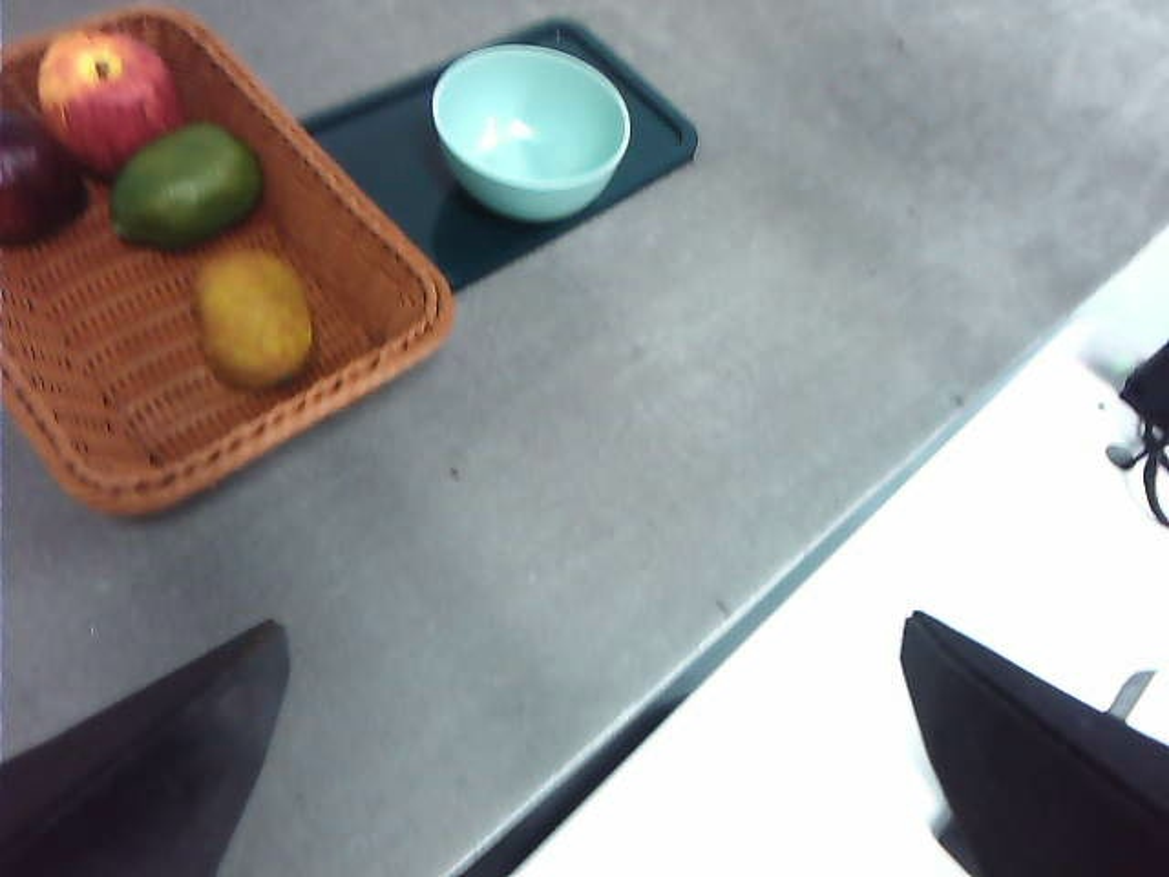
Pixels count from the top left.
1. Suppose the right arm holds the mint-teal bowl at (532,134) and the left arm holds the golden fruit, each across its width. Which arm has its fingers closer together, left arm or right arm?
left arm
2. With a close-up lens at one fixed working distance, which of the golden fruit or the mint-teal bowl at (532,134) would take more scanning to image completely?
the mint-teal bowl
